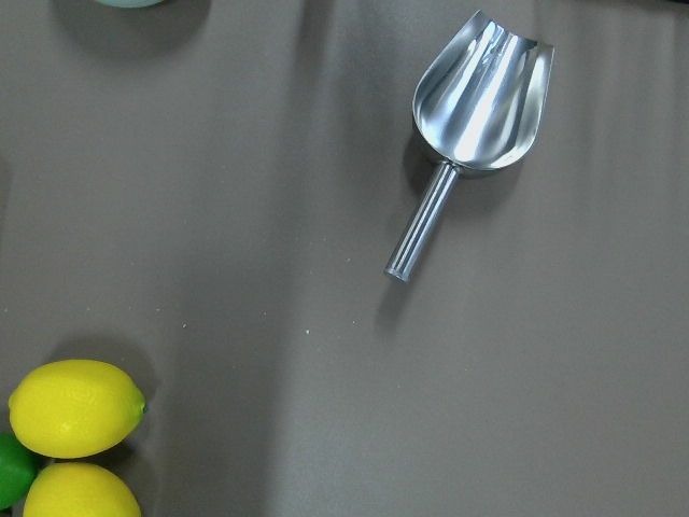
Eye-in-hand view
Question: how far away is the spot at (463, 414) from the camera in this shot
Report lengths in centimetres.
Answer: approx. 39.4 cm

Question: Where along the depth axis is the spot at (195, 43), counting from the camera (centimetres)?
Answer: approx. 41.8 cm

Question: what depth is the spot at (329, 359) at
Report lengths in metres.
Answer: approx. 0.396 m

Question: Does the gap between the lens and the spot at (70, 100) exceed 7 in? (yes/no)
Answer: yes

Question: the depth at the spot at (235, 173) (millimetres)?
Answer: approx. 408 mm

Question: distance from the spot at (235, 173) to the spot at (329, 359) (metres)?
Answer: approx. 0.169 m

